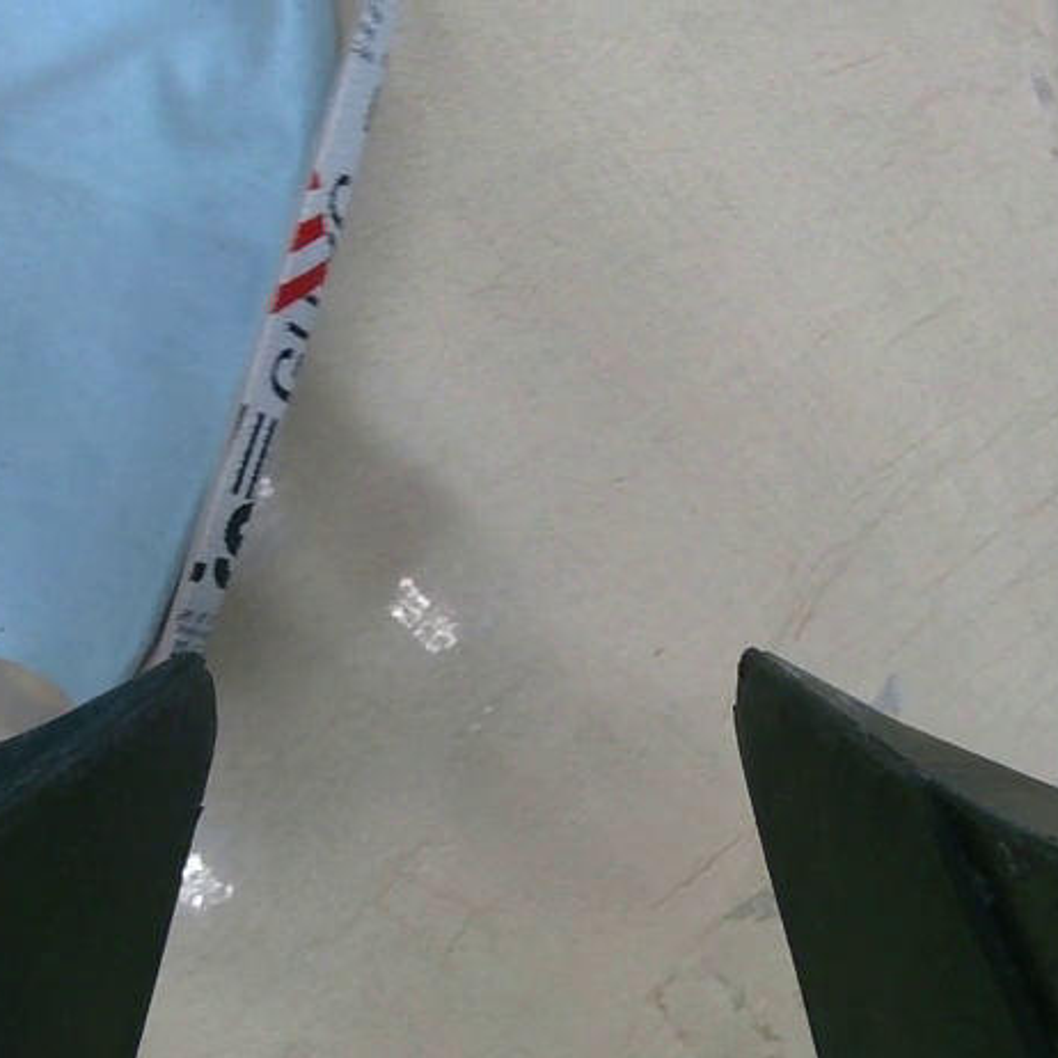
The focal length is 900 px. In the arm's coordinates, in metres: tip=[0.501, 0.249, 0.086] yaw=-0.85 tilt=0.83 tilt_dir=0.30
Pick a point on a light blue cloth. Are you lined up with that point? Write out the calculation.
Light blue cloth: at (113, 166)
Where the gripper would land if lowered straight down: (360, 605)
Error right in the image ≈ -0.050 m
Error up in the image ≈ 0.086 m
Image right, in the arm's axes = (cos(yaw), sin(yaw)) = (cos(-0.85), sin(-0.85)) = (0.660, -0.751)
Image up, in the arm's axes = (-sin(yaw), cos(yaw)) = (0.751, 0.660)
Move = error right * image right + error up * image up = -0.050 * (0.660, -0.751) + 0.086 * (0.751, 0.660) = (0.032, 0.094) m
Goal = tip + move = (0.501, 0.249) + (0.032, 0.094) = (0.533, 0.343) m
Distance to move = sqrt(0.032^2 + 0.094^2) = 0.099 m
Lined up (within 0.02 m)? 0.099 >= 0.02, so no
